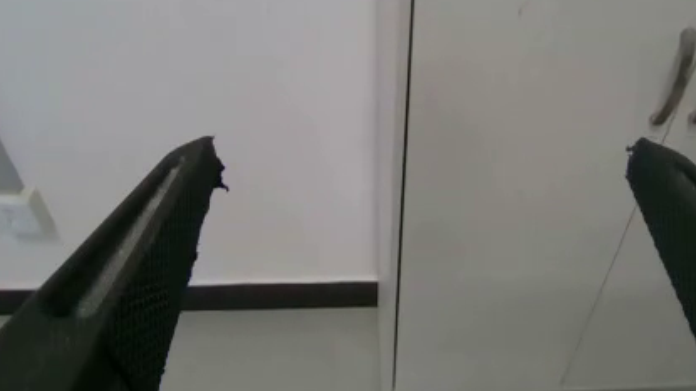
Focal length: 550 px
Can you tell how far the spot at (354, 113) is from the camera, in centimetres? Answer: 68.4
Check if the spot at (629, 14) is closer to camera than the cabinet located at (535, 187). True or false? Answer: true
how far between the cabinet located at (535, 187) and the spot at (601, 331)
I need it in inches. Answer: 10.2
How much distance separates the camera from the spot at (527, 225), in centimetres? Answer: 49.0
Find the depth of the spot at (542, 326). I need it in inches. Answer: 23.7
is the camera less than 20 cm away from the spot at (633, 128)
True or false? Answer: false
